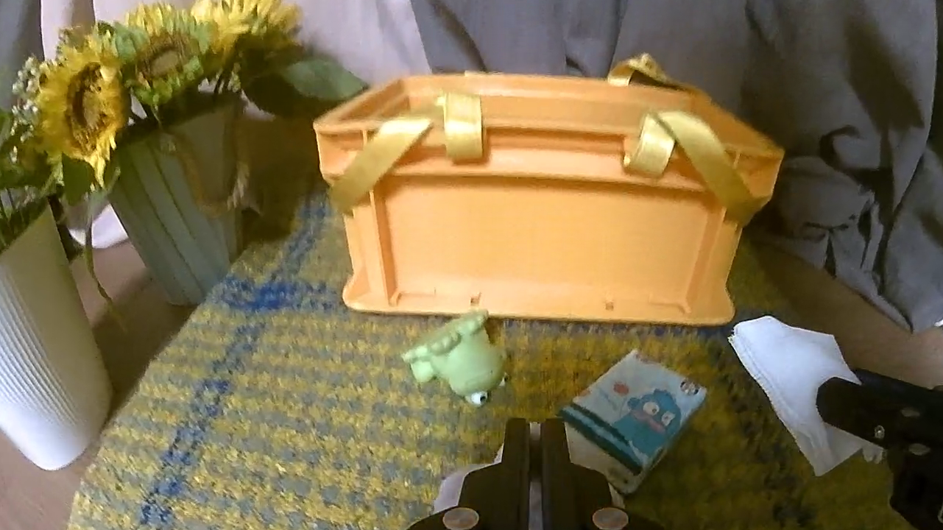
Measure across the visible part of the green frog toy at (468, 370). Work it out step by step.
Physical size ≈ 4.7 cm
Opposite edges: (439, 329), (487, 397)
Size in the image = √((487 - 439)² + (397 - 329)²) = 83 px
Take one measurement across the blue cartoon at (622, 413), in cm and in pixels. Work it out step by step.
Physical size ≈ 5.3 cm
Opposite edges: (587, 388), (670, 448)
Size in the image = √((670 - 587)² + (448 - 388)²) = 102 px
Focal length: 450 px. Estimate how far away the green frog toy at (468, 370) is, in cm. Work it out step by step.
Depth = focal length × physical size / size in the image = 450 × 4.7 / 83 = 25.5 cm
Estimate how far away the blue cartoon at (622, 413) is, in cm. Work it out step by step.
Depth = focal length × physical size / size in the image = 450 × 5.3 / 102 = 23.4 cm
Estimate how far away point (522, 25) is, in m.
0.34
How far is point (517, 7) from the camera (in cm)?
32.4
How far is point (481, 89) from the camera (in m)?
0.37
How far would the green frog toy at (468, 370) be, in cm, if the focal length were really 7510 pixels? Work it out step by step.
Depth = focal length × physical size / size in the image = 7510 × 4.7 / 83 = 425.3 cm
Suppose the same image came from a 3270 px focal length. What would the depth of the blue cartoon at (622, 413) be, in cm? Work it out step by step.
Depth = focal length × physical size / size in the image = 3270 × 5.3 / 102 = 169.9 cm
